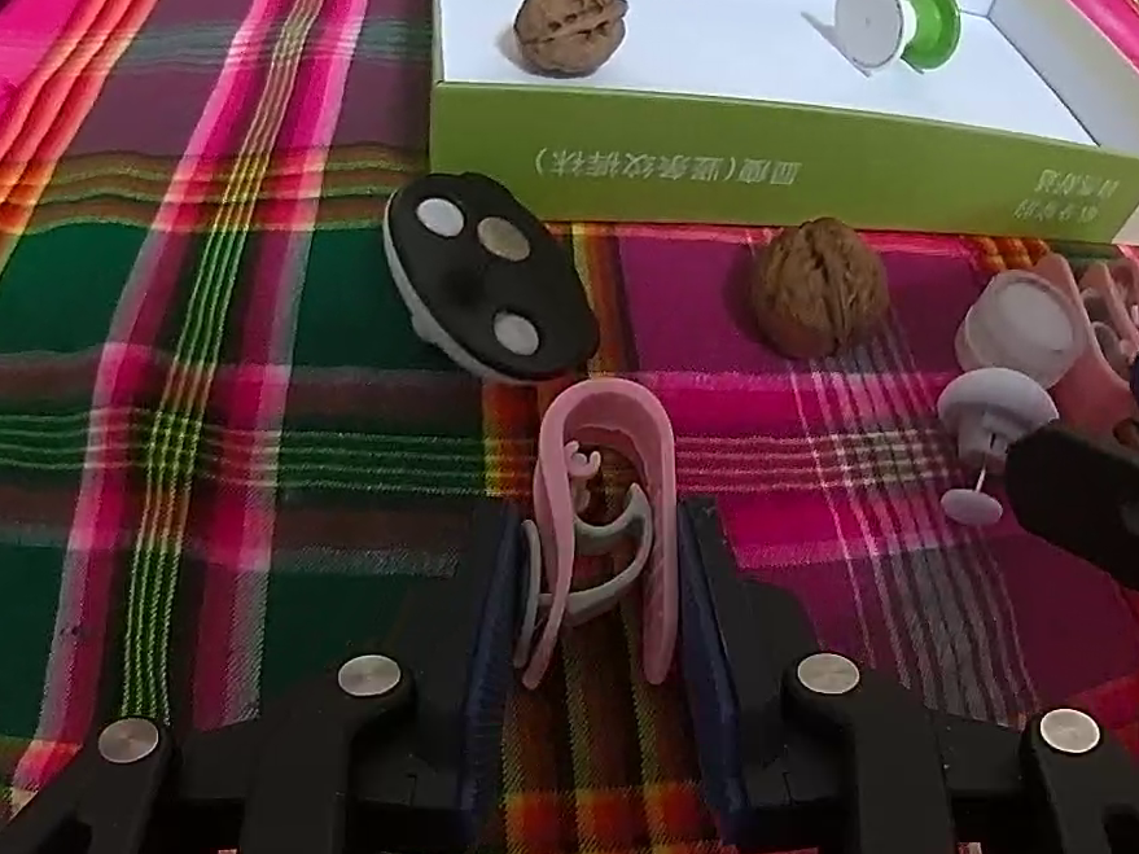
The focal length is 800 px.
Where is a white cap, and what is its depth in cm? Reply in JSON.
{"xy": [1019, 333], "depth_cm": 15.6}
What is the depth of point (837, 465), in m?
0.147
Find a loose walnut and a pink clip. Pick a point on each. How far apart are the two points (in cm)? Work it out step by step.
Loose walnut: at (818, 288), depth: about 15.2 cm
Pink clip: at (661, 480), depth: about 11.9 cm
Offset across the image: about 4.5 cm
Depth offset = 15.2 - 11.9 = 3.3 cm
Total distance = sqrt(offset across the image^2 + depth offset^2) = sqrt(4.5^2 + 3.3^2) = 5.6 cm
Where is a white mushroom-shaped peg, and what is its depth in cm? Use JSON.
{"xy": [997, 407], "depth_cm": 13.6}
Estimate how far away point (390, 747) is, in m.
0.071
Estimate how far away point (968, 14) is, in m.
0.303
